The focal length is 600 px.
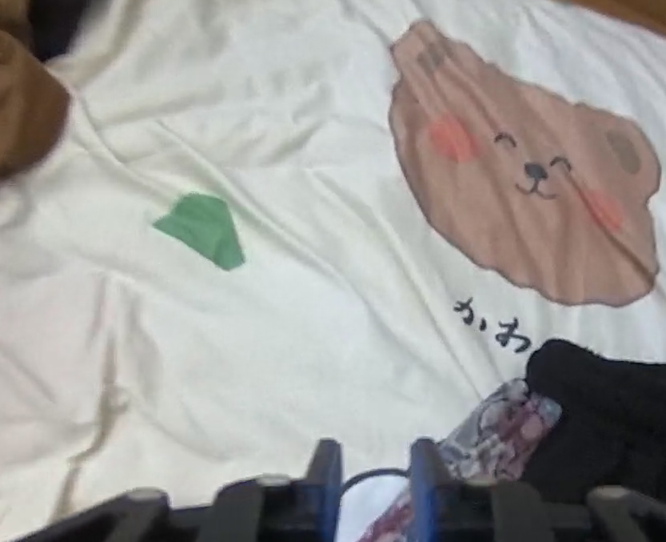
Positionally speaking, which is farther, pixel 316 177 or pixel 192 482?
pixel 316 177

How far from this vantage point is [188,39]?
36.2cm

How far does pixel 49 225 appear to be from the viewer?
0.297 meters

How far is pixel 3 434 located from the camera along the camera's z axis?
0.245 m

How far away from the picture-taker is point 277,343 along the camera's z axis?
0.943 ft

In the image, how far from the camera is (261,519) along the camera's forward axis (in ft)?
0.286

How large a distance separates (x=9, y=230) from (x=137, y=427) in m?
0.129

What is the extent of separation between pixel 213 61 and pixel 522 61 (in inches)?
8.60

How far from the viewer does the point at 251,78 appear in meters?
0.359

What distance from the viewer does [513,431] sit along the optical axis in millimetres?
246

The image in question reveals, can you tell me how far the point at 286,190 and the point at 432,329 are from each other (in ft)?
0.361

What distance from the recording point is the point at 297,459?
26.1cm

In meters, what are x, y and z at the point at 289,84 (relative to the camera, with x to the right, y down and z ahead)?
(-0.028, -0.117, 0.360)

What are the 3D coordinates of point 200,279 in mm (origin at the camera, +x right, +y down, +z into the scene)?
(-68, 4, 298)

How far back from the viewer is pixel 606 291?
320mm

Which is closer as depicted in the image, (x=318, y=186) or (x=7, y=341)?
(x=7, y=341)

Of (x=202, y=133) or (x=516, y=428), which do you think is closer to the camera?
(x=516, y=428)

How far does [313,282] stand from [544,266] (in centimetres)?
13.2

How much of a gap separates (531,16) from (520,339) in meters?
0.282

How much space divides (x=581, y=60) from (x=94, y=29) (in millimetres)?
355

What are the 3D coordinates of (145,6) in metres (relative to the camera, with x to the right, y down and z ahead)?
(-0.130, -0.182, 0.364)
